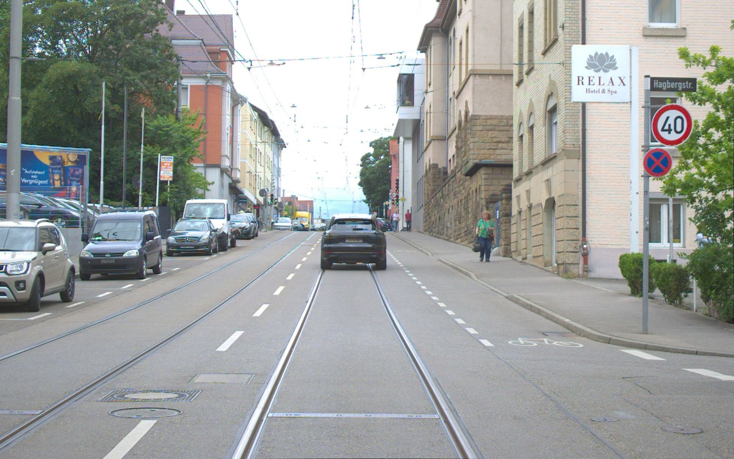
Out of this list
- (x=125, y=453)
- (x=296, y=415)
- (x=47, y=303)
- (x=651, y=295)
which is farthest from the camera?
(x=651, y=295)

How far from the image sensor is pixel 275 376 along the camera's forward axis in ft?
42.5

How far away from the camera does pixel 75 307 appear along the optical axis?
23.6 meters

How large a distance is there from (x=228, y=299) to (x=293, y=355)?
1097 cm

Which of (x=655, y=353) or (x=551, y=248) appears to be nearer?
(x=655, y=353)

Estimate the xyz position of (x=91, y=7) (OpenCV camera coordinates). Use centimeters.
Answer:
(-1454, -1152, 6987)

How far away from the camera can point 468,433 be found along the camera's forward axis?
9.42 meters

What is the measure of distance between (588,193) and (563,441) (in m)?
26.1

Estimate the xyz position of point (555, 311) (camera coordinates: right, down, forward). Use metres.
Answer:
(3.32, 1.50, 22.76)

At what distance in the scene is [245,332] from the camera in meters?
18.2

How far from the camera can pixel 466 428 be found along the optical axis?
31.6 feet

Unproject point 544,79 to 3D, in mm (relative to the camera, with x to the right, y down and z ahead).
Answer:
(5592, -4470, 40685)

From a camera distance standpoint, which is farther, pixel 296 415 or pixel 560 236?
pixel 560 236

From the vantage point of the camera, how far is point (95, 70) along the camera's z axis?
6783 cm

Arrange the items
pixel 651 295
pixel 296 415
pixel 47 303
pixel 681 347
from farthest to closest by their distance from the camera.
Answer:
pixel 651 295 → pixel 47 303 → pixel 681 347 → pixel 296 415

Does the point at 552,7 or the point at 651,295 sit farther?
the point at 552,7

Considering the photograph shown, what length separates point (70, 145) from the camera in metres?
67.3

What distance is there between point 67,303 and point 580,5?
17.2 m

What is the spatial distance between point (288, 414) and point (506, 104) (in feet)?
168

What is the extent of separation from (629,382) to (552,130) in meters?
26.8

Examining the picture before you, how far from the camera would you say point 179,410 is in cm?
1048

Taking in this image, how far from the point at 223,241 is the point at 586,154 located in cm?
2062

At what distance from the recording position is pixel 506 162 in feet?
180
